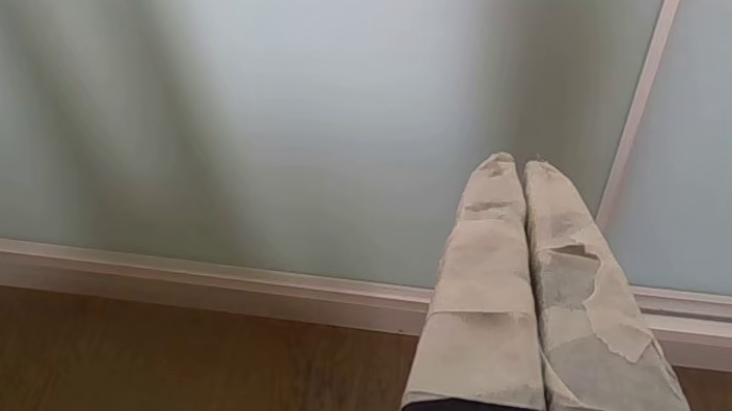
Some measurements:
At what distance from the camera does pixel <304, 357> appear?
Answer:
87 cm
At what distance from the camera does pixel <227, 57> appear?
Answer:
62 cm
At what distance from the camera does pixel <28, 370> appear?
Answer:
87 cm
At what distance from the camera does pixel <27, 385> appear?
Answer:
86 cm
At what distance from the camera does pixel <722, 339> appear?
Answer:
77 cm
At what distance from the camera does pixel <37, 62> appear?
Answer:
67 cm
